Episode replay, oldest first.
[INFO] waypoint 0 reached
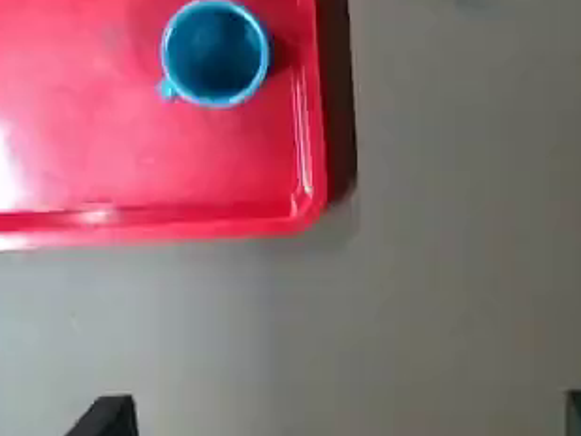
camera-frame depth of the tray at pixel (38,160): 627 millimeters
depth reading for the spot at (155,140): 610 millimeters
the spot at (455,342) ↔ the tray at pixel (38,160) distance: 379 millimeters
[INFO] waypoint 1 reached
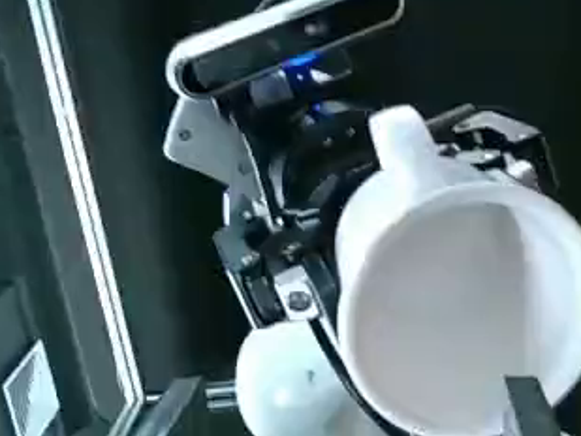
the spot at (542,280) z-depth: 211 millimeters
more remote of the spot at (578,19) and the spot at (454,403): the spot at (578,19)
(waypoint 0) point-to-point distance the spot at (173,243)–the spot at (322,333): 147 millimeters
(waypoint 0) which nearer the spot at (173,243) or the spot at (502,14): the spot at (502,14)
